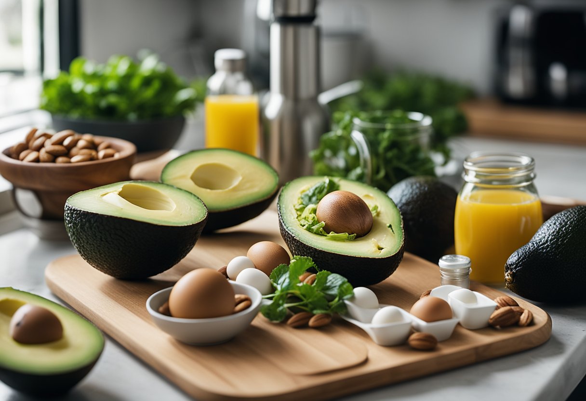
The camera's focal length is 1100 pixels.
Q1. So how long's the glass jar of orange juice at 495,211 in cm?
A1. 12.1 centimetres

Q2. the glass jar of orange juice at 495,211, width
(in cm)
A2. 8.0 centimetres

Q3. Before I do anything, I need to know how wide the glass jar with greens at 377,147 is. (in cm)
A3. 8.5 centimetres

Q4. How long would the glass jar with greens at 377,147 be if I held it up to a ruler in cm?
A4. 13.1 centimetres

